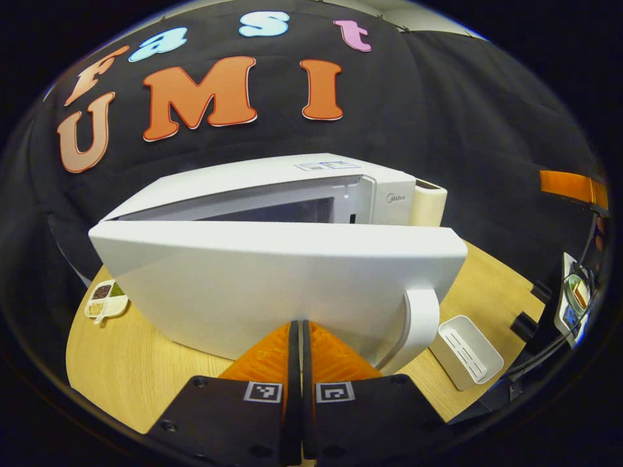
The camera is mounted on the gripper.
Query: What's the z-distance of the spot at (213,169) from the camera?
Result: 12.8 inches.
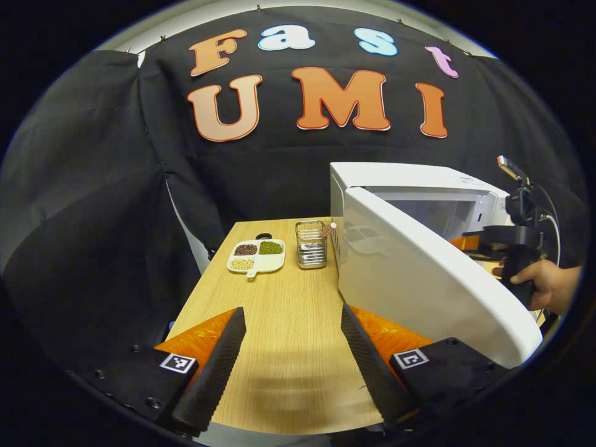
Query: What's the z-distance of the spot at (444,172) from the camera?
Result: 16.7 inches.
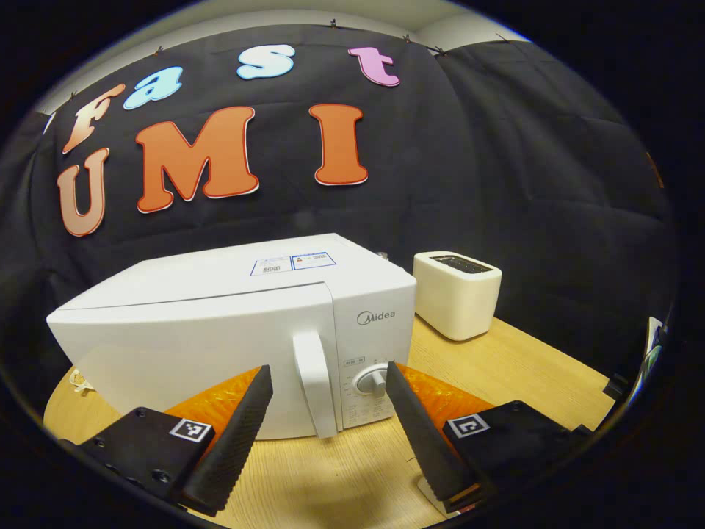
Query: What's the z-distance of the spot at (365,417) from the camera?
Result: 9.1 inches.
